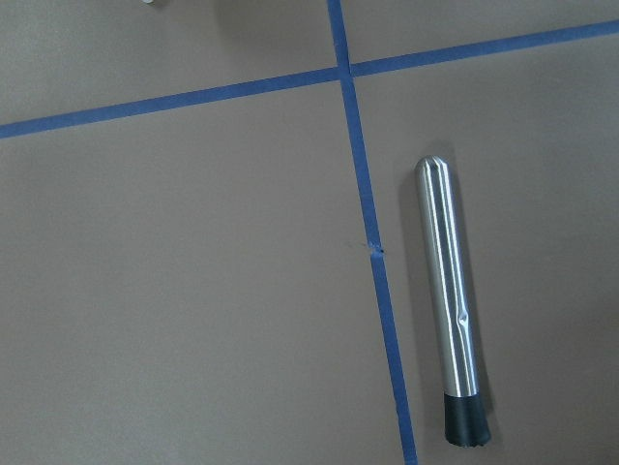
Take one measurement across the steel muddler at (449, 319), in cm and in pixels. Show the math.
Physical span: about 21.2 cm
Endpoints: (425, 157), (469, 446)
Apparent span = sqrt((469 - 425)^2 + (446 - 157)^2) = 292 px
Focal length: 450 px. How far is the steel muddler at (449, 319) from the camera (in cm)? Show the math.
Distance = focal length * physical span / apparent span = 450 * 21.2 / 292 = 32.7 cm
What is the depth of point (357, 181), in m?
0.34
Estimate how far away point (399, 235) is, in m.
0.34
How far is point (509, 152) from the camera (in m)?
0.34
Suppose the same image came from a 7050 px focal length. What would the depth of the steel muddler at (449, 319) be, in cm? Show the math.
Distance = focal length * physical span / apparent span = 7050 * 21.2 / 292 = 511.8 cm
